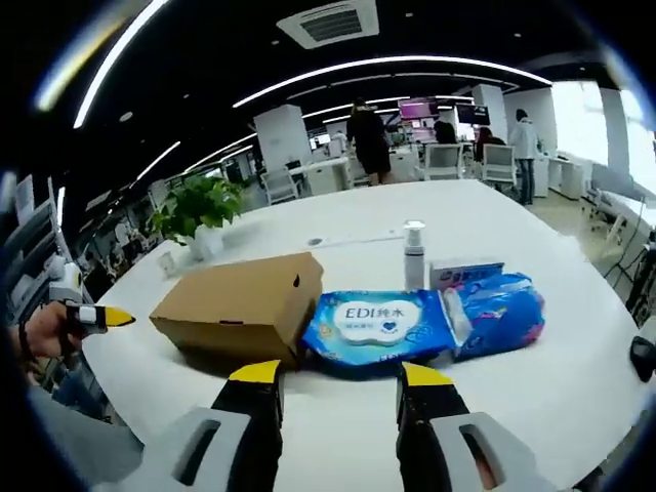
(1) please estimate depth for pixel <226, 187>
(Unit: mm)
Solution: 683
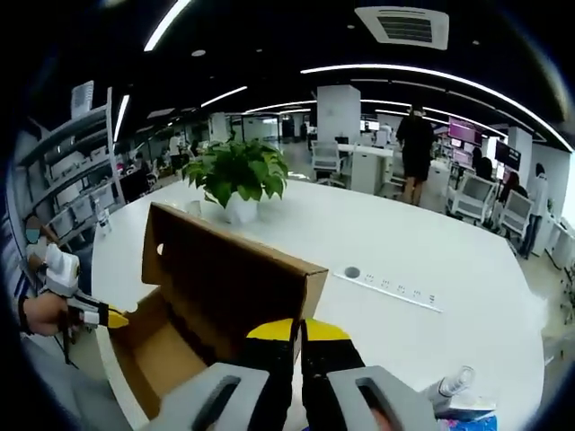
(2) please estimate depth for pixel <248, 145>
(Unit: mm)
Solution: 561
